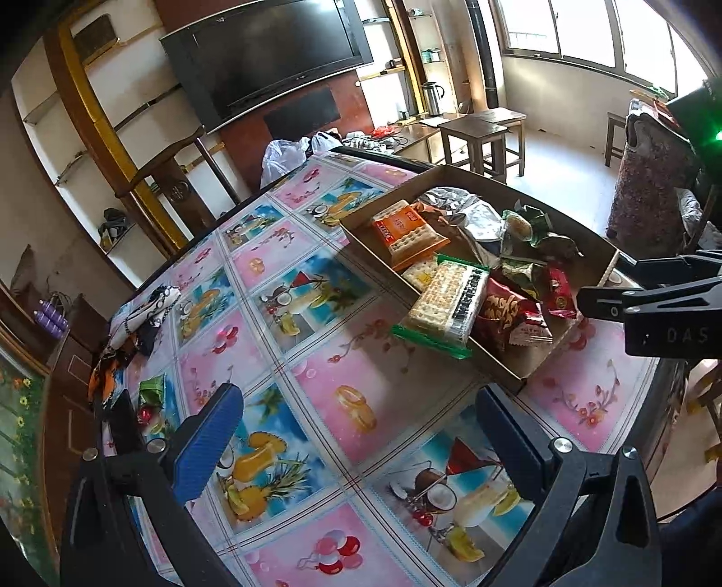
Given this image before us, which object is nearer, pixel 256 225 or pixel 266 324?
pixel 266 324

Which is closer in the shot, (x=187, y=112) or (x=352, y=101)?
(x=187, y=112)

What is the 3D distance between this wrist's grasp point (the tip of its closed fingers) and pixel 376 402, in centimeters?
12.3

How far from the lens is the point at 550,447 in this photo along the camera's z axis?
6.1 centimetres

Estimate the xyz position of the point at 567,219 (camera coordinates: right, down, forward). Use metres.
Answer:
(0.246, -0.100, 0.251)

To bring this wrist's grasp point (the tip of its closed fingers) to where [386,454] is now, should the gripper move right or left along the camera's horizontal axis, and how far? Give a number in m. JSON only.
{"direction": "right", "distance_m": 0.022}

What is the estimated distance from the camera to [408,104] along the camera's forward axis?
1914mm

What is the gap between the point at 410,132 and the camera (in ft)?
5.647

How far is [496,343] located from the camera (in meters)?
0.213

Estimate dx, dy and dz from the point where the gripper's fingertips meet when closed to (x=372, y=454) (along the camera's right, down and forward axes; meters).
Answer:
(0.010, 0.092, 0.080)

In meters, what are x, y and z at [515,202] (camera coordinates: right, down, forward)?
(0.208, -0.136, 0.312)

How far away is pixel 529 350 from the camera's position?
0.717 ft

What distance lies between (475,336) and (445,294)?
0.048 m

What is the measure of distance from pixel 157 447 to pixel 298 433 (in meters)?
0.193

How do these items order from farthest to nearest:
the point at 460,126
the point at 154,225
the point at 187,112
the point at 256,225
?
the point at 460,126
the point at 187,112
the point at 154,225
the point at 256,225

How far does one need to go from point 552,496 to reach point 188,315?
0.504 metres

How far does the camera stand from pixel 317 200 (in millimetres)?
510

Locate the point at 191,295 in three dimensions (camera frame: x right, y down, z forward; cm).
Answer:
(-31.5, -1.7, 45.1)

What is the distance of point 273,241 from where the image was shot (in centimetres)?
46.4

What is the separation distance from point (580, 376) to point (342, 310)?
0.264 m

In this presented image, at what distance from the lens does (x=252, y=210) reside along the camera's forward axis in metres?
0.590

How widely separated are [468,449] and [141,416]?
0.421 metres

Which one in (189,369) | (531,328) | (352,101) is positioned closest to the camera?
(531,328)

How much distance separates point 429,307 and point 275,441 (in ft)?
0.631

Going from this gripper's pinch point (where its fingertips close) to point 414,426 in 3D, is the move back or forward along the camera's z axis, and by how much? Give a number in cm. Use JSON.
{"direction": "forward", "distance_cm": 8.6}

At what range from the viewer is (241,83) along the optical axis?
1.040 meters
